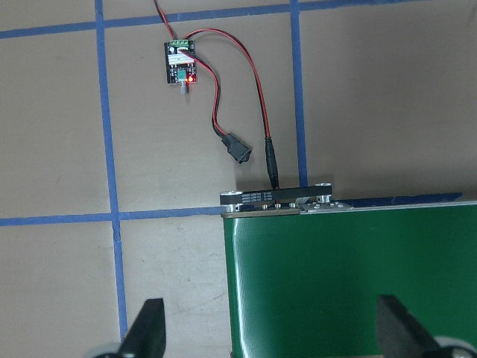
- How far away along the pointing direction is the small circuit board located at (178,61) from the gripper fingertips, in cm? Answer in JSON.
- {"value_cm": 27.3}
